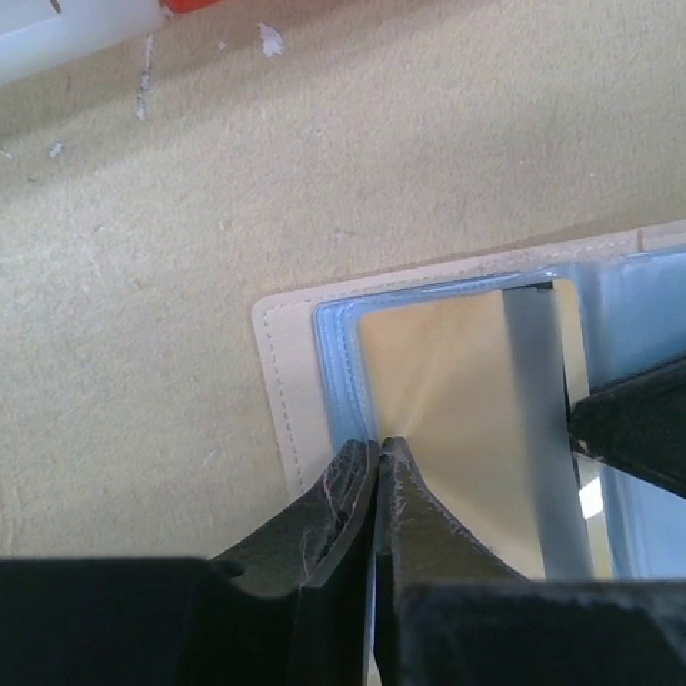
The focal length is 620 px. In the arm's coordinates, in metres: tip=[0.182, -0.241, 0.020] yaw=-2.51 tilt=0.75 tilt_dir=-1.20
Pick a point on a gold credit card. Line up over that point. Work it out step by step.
Gold credit card: pixel (446, 386)
Going straight down, the gripper lands at: (369, 440)
Error right in the image ≈ 0.020 m
Error up in the image ≈ 0.014 m
Image right, in the arm's axes = (cos(yaw), sin(yaw)) = (cos(-2.51), sin(-2.51)) = (-0.807, -0.590)
Image up, in the arm's axes = (-sin(yaw), cos(yaw)) = (0.590, -0.807)
Move = error right * image right + error up * image up = 0.020 * (-0.807, -0.590) + 0.014 * (0.590, -0.807) = (-0.008, -0.023) m
Target = tip + move = (0.182, -0.241) + (-0.008, -0.023) = (0.174, -0.264) m
Distance to move = sqrt((-0.008)^2 + (-0.023)^2) = 0.024 m
Lined up to begin with (within 0.02 m)? 0.024 >= 0.02, so no
